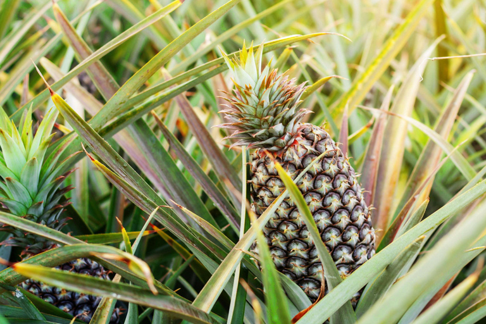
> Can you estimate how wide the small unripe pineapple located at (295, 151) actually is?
It's about 96 mm across.
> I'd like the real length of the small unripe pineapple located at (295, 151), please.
About 270 mm, I think.
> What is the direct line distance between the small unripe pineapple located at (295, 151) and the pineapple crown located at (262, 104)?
Just about 54 mm.
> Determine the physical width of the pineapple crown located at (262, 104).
It's about 89 mm across.
